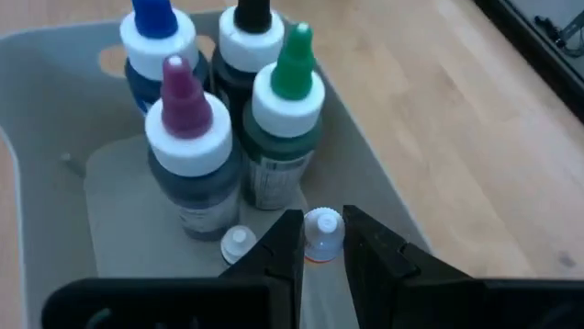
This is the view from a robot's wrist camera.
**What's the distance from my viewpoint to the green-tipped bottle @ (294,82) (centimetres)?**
9.8 centimetres

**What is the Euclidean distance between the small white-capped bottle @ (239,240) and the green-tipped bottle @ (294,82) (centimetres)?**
7.5 centimetres

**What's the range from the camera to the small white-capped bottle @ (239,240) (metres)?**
0.134 metres

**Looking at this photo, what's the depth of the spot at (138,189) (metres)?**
0.178 metres

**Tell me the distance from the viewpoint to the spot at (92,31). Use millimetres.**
129 millimetres

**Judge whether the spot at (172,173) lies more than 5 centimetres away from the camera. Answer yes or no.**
yes

